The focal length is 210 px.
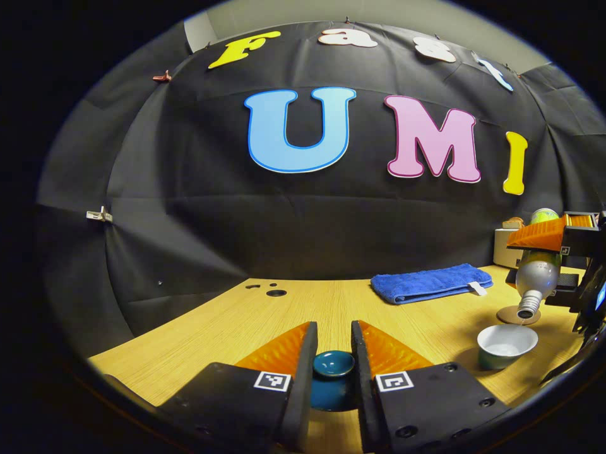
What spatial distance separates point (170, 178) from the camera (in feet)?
1.81

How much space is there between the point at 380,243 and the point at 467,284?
297mm

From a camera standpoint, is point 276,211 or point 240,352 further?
point 276,211

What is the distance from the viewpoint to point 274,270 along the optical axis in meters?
0.63

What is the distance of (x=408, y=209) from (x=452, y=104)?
491mm

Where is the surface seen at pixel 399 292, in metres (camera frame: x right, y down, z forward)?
(0.218, 0.173, 0.406)

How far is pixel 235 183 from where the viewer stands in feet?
1.83

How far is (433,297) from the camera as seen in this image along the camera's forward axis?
37.4 centimetres

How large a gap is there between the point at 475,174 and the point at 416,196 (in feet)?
0.88

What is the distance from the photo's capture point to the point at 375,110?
48.1cm

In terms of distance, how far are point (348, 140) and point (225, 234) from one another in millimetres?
479

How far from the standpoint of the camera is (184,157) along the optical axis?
1.781 feet

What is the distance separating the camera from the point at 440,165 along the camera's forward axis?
0.50 metres

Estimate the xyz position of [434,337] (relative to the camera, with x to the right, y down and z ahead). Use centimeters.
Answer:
(19.5, 19.6, 21.8)

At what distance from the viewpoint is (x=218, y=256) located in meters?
0.61

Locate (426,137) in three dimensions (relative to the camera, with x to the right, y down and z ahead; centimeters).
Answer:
(36.4, -32.1, 47.7)

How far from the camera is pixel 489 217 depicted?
1.704ft

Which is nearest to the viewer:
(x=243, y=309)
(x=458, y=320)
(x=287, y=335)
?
(x=287, y=335)

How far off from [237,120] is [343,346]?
675mm

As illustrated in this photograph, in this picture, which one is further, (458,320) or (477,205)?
(477,205)

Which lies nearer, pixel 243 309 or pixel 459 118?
pixel 243 309

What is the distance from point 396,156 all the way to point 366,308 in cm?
47.3

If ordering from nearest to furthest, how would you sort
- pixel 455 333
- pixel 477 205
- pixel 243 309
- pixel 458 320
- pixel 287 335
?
pixel 287 335
pixel 455 333
pixel 458 320
pixel 243 309
pixel 477 205
